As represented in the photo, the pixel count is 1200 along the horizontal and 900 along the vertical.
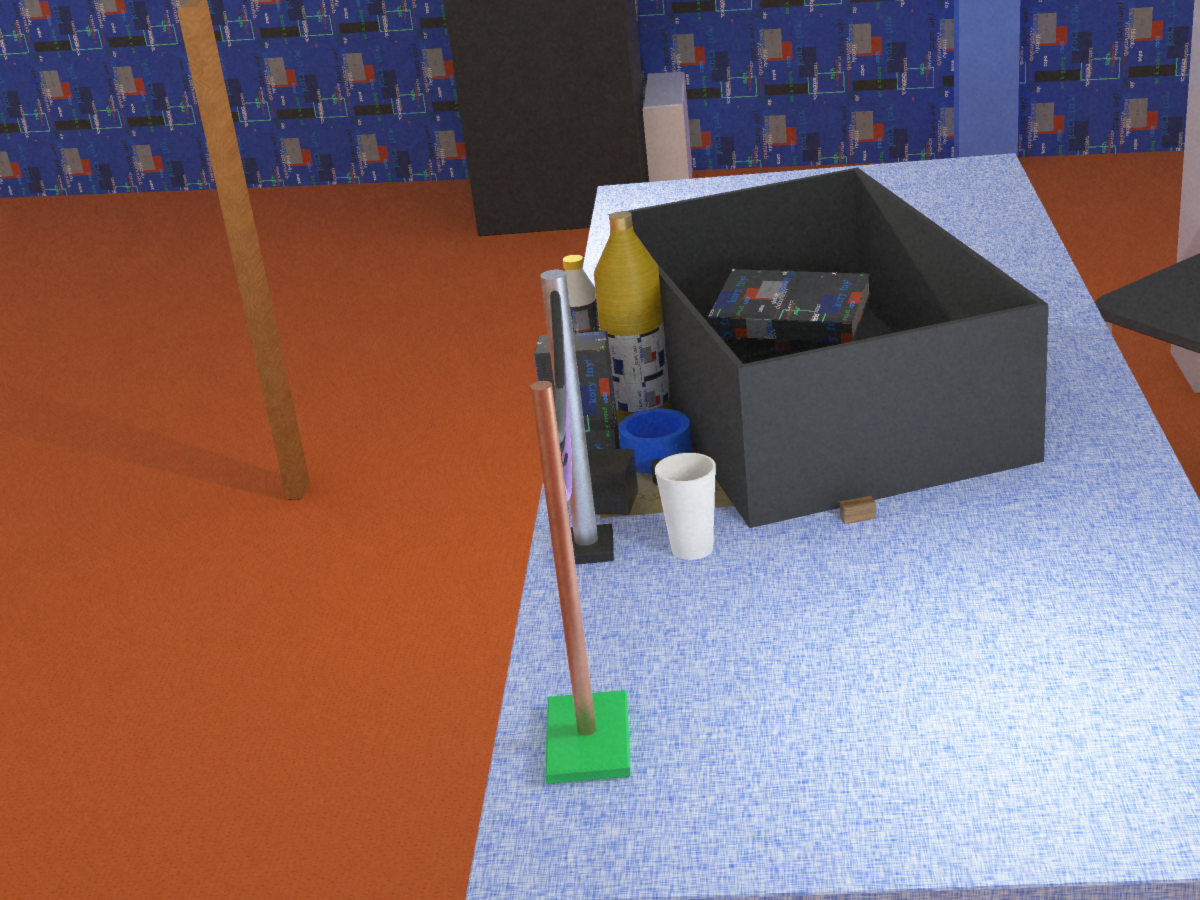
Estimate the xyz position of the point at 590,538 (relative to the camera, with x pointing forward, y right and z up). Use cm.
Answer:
(198.1, -1.2, -10.8)

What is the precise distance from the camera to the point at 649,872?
1.489 meters

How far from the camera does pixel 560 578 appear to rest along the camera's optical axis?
1.566 metres

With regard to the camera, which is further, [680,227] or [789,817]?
[680,227]

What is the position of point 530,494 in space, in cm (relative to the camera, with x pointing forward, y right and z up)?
(353.2, -15.2, -9.7)

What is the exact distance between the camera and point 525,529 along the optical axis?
3401 mm

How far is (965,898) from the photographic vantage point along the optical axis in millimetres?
1436

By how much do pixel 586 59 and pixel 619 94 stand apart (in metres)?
0.141

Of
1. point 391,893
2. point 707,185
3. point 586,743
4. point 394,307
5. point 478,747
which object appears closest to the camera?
point 586,743

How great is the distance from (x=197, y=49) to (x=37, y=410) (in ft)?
4.662

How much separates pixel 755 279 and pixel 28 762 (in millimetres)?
1560

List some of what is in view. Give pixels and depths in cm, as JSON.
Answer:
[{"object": "block", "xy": [857, 510], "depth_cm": 198.8}, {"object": "cube", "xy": [613, 480], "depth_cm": 204.8}]

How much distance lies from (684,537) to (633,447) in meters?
0.243

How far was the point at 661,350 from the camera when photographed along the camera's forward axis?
7.270 feet

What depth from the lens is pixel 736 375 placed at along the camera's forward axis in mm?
1922

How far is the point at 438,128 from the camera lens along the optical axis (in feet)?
17.913

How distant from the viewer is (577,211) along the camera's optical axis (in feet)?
16.247

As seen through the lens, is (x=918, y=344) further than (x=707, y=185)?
No
